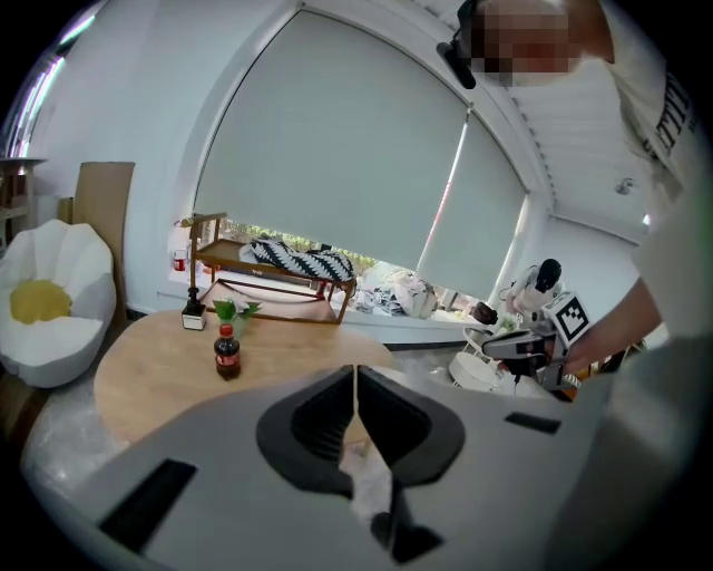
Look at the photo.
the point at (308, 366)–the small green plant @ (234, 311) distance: 287 mm
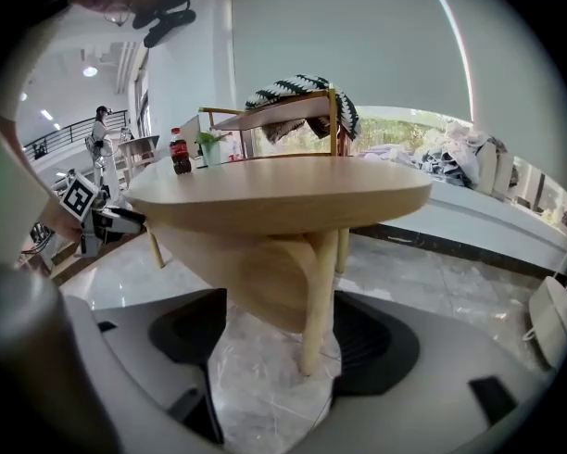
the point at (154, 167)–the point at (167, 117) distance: 908 mm
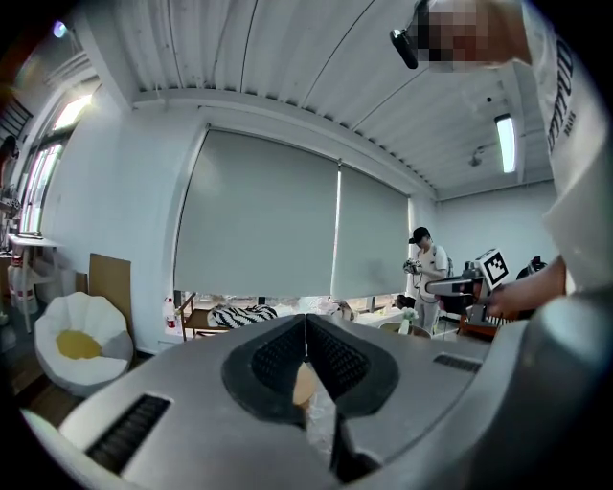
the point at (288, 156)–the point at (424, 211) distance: 2794 mm
